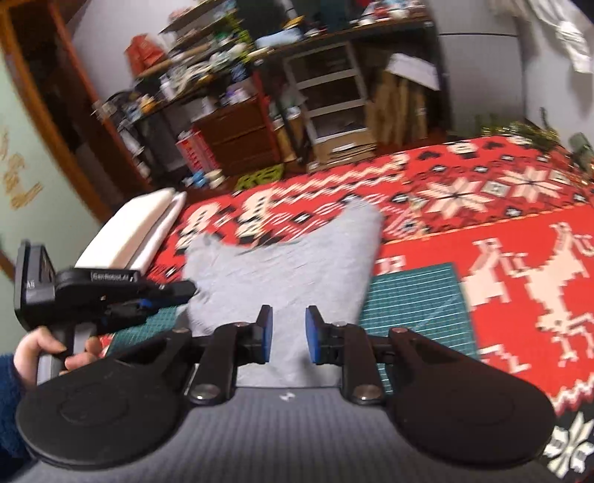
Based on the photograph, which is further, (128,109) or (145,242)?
(128,109)

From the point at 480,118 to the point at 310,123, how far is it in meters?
1.113

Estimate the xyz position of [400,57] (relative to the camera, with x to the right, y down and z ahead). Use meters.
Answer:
(0.586, -0.971, 1.095)

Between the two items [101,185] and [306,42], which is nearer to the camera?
[306,42]

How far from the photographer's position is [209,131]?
1.718m

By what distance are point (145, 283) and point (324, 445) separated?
0.240m

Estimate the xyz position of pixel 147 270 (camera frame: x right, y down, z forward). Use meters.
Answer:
(-0.249, 0.046, 0.446)

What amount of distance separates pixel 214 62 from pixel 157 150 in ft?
3.923

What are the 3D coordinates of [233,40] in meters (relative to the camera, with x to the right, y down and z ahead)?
(-0.350, -1.336, 1.416)

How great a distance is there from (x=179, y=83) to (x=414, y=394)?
2.017 m

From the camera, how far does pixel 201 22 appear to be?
1.463 m

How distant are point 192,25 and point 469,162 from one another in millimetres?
2146

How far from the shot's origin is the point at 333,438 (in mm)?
42

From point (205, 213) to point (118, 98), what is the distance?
2.171m

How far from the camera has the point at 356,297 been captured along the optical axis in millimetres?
244

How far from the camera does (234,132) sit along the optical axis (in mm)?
1680

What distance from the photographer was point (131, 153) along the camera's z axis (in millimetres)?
1758

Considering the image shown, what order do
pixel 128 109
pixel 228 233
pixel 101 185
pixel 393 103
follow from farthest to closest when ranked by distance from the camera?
pixel 101 185
pixel 128 109
pixel 393 103
pixel 228 233

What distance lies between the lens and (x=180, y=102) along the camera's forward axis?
167.2 cm

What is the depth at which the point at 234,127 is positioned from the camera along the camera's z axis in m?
1.653

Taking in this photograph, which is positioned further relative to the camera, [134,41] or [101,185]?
[101,185]

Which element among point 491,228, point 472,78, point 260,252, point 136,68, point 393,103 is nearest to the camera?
point 491,228

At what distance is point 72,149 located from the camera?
2.138m
